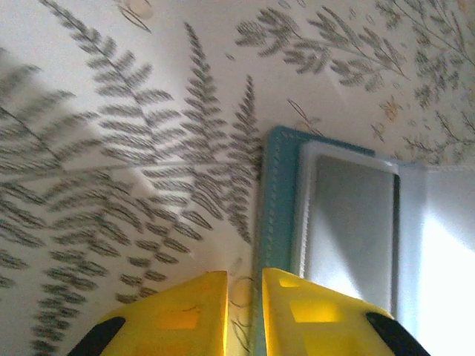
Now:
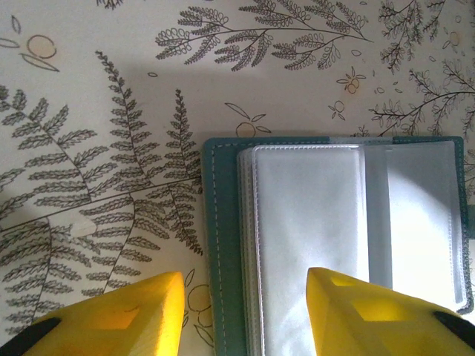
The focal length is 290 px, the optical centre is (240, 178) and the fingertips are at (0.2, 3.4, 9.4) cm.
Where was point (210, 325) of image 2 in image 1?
[248, 325]
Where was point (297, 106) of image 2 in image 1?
[346, 119]
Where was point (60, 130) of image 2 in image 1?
[140, 86]
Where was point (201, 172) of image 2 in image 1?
[262, 159]
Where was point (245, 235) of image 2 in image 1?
[298, 229]
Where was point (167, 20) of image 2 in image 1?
[248, 13]
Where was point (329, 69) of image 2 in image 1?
[375, 93]
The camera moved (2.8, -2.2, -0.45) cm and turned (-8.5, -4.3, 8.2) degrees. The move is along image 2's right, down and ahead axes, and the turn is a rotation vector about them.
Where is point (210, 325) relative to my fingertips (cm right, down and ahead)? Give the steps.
Match in image 1: (248, 325)
Lens distortion: small
Without the rotation = (248, 325) rotated by (8.5, 4.3, -8.2) degrees = (286, 271)
Parallax in x = 286 − 210 = 76 px
Pixels from centre = 286 − 240 = 46 px
Depth = (focal length × move right − pixels from centre × move ahead) ÷ parallax = (290 × 2.8 − 46 × (-0.45)) ÷ 76 = (812 − (-20.7)) ÷ 76 = 832.7 ÷ 76 = 11.0 cm
Right of the camera = (x − centre x) × depth ÷ focal length = (210 − 240) × 11.0 ÷ 290 = -1.1 cm
Down from the camera = (y − centre y) × depth ÷ focal length = (325 − 178) × 11.0 ÷ 290 = 5.6 cm
From the fingertips = (right, down, depth) − fingertips = (-1.1, 5.6, 11.0) − (0.2, 3.4, 9.4) = (-1.3, 2.2, 1.6) cm
Between the fingers? no
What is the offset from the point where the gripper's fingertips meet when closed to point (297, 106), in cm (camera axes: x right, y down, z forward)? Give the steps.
Match in image 1: (346, 119)
Lens distortion: small
Without the rotation = (346, 119) rotated by (8.5, 4.3, -8.2) degrees = (364, 52)
Parallax in x = 364 − 297 = 67 px
Pixels from centre = 364 − 240 = 124 px
Depth = (focal length × move right − pixels from centre × move ahead) ÷ parallax = (290 × 2.8 − 124 × (-0.45)) ÷ 67 = (812 − (-55.8)) ÷ 67 = 867.8 ÷ 67 = 13.0 cm
Right of the camera = (x − centre x) × depth ÷ focal length = (297 − 240) × 13.0 ÷ 290 = 2.6 cm
Down from the camera = (y − centre y) × depth ÷ focal length = (106 − 178) × 13.0 ÷ 290 = -3.2 cm
From the fingertips = (right, down, depth) − fingertips = (2.6, -3.2, 13.0) − (0.2, 3.4, 9.4) = (2.4, -6.6, 3.6) cm
Between the fingers? no
